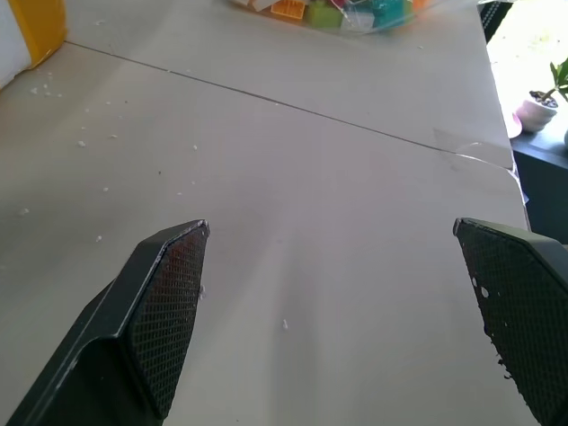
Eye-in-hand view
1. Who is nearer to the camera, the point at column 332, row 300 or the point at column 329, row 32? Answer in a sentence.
From the camera's viewpoint, the closer of the point at column 332, row 300 and the point at column 329, row 32 is the point at column 332, row 300.
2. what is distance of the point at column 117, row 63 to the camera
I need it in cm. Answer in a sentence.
Along the camera's viewing axis, the point at column 117, row 63 is 28.3 cm out.
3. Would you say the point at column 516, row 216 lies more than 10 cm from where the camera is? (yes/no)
yes
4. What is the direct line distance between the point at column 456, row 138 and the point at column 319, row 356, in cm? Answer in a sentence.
Taking depth into account, the point at column 456, row 138 and the point at column 319, row 356 are 24.5 cm apart.
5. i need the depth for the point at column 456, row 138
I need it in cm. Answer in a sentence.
The camera sees the point at column 456, row 138 at a depth of 31.9 cm.
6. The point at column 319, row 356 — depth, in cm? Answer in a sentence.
The point at column 319, row 356 has a depth from the camera of 16.8 cm.
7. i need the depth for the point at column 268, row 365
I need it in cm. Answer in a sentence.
The z-distance from the camera to the point at column 268, row 365 is 16.0 cm.
